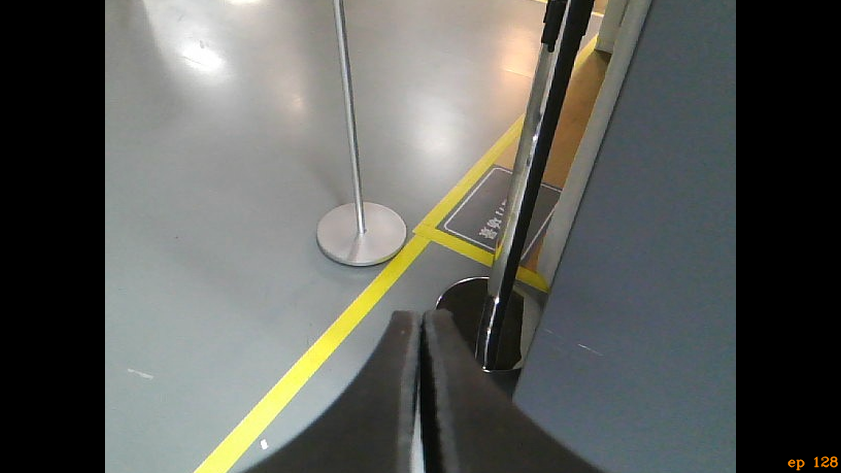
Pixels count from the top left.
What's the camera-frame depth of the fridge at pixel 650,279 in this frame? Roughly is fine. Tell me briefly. Close to 549 mm.
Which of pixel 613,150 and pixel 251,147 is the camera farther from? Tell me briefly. Pixel 251,147 is deeper.
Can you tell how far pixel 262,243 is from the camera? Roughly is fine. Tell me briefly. Around 1579 mm.
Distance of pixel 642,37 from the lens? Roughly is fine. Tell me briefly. Roughly 416 mm.
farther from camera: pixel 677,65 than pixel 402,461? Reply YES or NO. YES
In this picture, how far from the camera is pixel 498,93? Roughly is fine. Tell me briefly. Approximately 2368 mm.
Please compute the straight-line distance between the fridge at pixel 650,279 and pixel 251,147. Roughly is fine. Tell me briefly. 1722 mm or so.
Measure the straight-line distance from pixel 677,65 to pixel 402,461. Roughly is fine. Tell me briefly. Roughly 443 mm.
